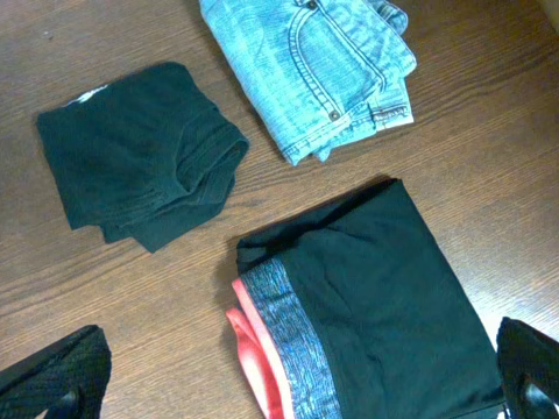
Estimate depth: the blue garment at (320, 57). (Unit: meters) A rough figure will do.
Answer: 0.35
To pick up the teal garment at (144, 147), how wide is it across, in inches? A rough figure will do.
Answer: 6
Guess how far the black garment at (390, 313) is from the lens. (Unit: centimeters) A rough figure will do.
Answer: 33
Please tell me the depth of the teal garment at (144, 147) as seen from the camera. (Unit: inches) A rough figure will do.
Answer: 13
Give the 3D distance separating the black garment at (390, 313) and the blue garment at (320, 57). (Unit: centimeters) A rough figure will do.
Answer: 24
